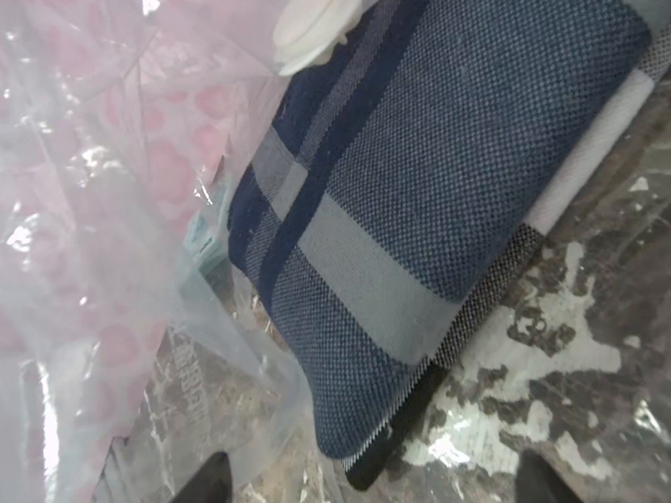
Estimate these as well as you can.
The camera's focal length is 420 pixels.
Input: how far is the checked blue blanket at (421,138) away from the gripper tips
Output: The gap is 12 cm.
